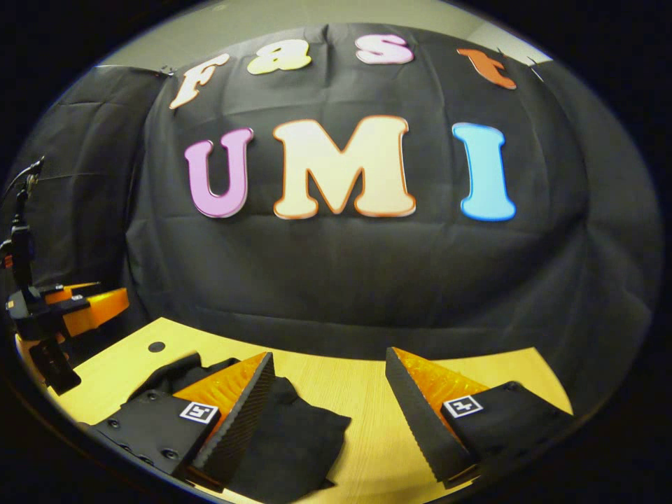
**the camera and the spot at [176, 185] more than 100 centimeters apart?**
No.

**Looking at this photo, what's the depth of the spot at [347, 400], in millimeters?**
The depth is 317 millimeters.

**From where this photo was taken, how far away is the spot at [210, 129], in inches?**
It's about 22.9 inches away.

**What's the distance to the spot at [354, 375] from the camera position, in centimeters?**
Its depth is about 38.3 centimeters.

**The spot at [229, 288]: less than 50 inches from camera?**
Yes.

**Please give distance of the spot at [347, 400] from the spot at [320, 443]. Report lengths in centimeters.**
Close to 11.9 centimeters.

